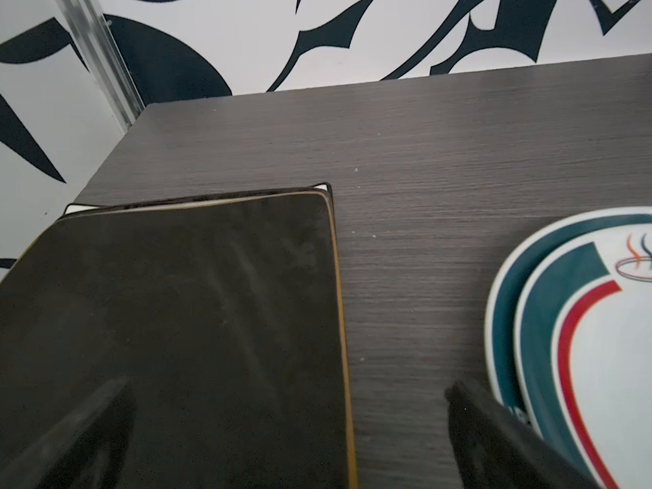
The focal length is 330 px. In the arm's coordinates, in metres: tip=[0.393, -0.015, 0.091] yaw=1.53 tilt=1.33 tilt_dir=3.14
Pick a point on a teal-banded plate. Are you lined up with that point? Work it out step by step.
Teal-banded plate: pixel (629, 332)
Where the gripper would land if lowered straight down: (300, 452)
Gap right in the picture: about 0.159 m
Gap up in the picture: about 0.045 m
Picture right, in the arm's axes = (cos(yaw), sin(yaw)) = (cos(1.53), sin(1.53)) = (0.041, 0.999)
Picture up, in the arm's axes = (-sin(yaw), cos(yaw)) = (-0.999, 0.041)
Move = gap right * picture right + gap up * picture up = 0.159 * (0.041, 0.999) + 0.045 * (-0.999, 0.041) = (-0.038, 0.161) m
Goal = tip + move = (0.393, -0.015) + (-0.038, 0.161) = (0.355, 0.146) m
Length of the move = sqrt((-0.038)^2 + 0.161^2) = 0.165 m
Lined up (within 0.02 m)? 0.165 >= 0.02, so no
